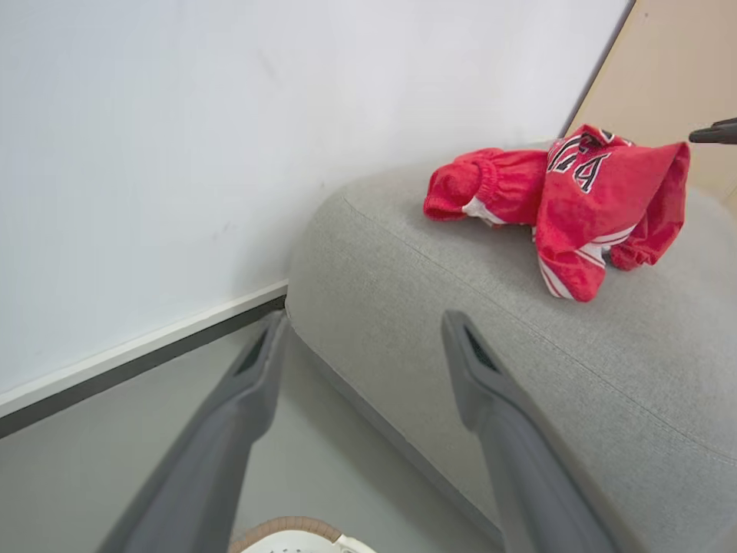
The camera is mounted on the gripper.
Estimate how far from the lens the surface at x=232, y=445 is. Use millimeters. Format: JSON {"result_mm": 69}
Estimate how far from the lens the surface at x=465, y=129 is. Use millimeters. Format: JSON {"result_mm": 916}
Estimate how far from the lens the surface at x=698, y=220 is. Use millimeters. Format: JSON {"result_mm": 635}
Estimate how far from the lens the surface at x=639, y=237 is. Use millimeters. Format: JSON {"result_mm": 397}
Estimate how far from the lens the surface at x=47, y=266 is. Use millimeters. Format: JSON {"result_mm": 381}
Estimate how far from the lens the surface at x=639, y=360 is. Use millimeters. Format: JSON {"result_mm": 340}
